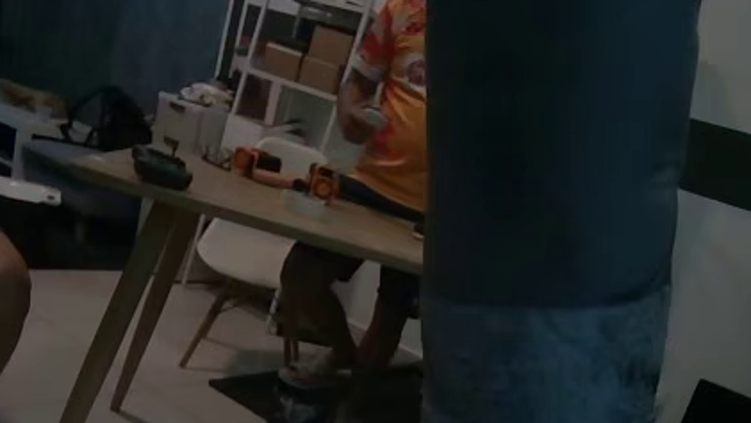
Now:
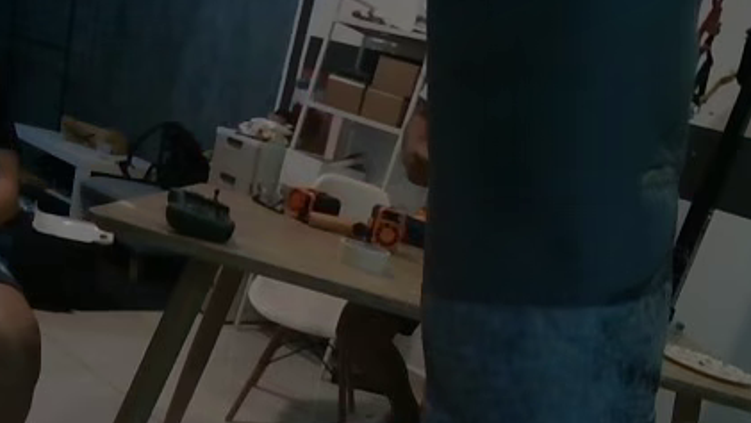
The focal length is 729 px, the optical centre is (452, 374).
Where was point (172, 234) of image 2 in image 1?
[140, 183]
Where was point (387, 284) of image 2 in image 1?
[327, 228]
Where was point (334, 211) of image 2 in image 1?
[276, 168]
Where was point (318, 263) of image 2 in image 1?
[263, 212]
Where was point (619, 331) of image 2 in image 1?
on the gripper
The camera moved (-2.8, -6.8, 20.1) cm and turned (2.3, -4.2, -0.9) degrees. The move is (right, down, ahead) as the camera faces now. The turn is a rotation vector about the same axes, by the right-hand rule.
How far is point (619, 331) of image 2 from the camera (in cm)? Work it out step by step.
Match in image 1: it moves with the camera, so can't triangulate
Estimated depth ~ 7.3 cm
